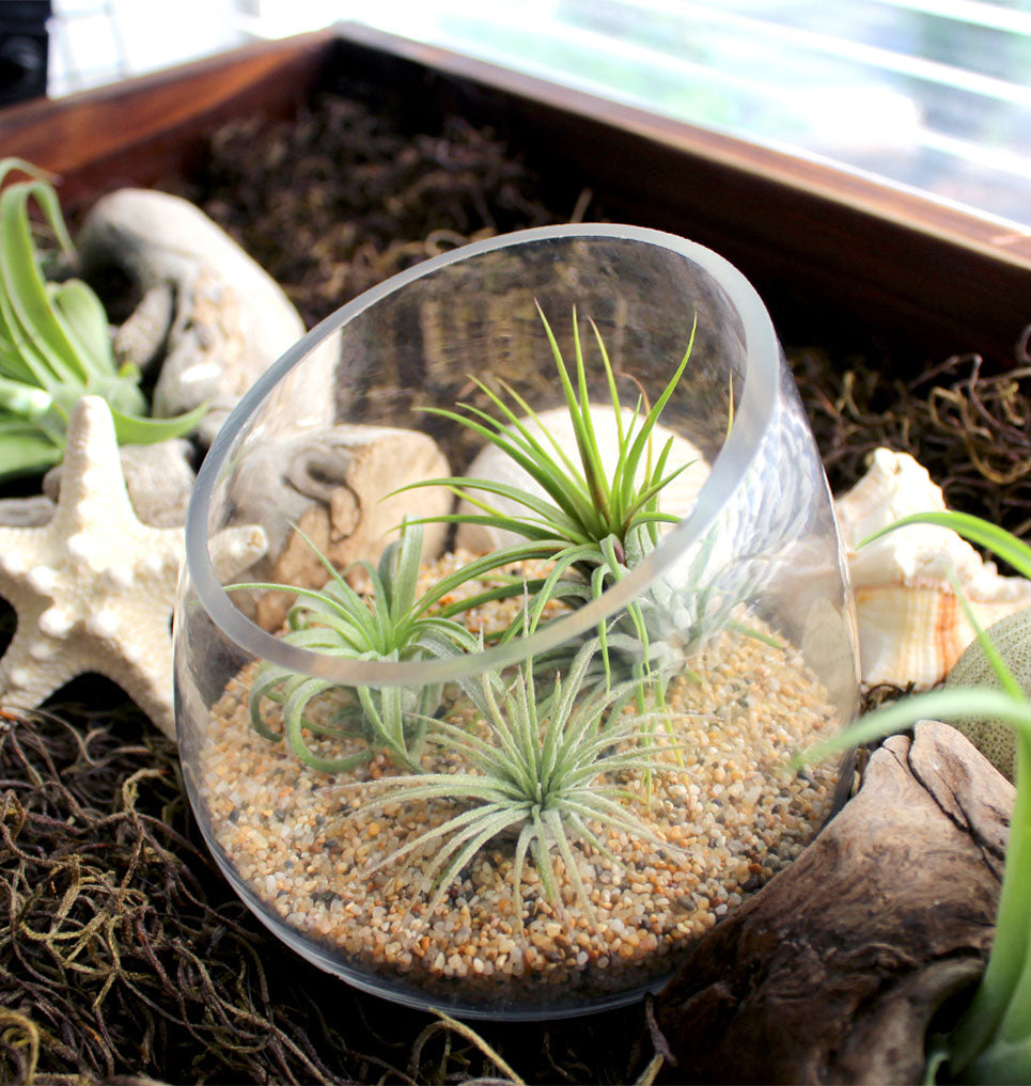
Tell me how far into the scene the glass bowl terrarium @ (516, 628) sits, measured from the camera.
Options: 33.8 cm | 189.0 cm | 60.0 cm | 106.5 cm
33.8 cm
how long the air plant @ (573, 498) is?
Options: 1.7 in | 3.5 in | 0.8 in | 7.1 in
3.5 in
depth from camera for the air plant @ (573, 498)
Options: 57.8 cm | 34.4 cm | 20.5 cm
34.4 cm
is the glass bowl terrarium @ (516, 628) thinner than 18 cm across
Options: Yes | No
Yes
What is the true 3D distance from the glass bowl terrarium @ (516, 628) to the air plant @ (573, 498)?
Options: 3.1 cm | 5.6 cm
3.1 cm
